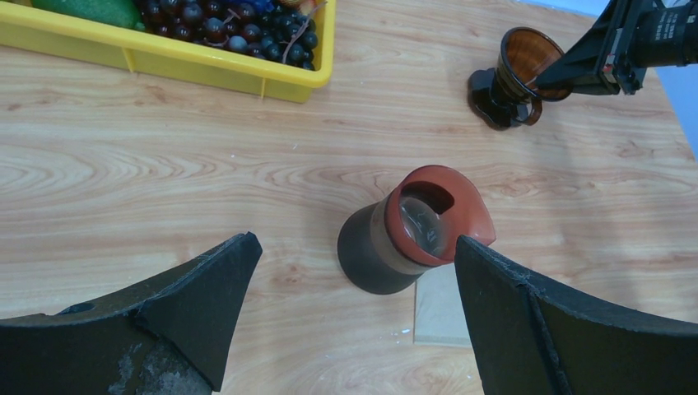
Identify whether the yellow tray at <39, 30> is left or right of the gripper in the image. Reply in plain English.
For the yellow tray, it's left.
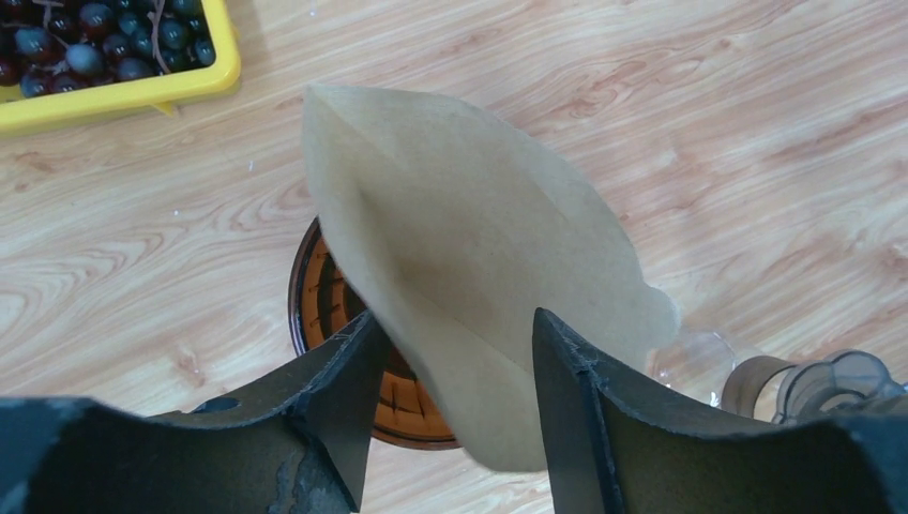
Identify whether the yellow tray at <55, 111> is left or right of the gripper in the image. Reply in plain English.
For the yellow tray, it's left.
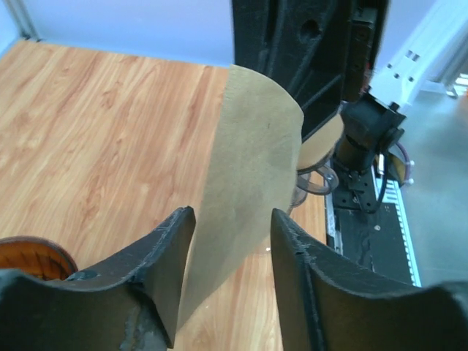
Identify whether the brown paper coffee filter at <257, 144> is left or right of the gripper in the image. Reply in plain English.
For the brown paper coffee filter at <257, 144>, it's right.
